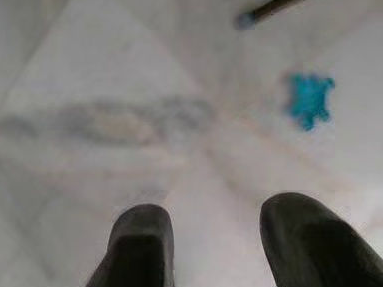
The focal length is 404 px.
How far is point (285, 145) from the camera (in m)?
0.65
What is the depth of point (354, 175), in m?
0.65
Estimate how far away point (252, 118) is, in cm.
65.6
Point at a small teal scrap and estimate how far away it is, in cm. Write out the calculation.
Location: (309, 97)
Edges: (309, 130), (313, 74)
Apparent span = sqrt((313 - 309)**2 + (130 - 74)**2) = 56 px
True span ~ 9.1 cm
Distance = focal length * true span / apparent span = 404 * 9.1 / 56 = 65.6 cm
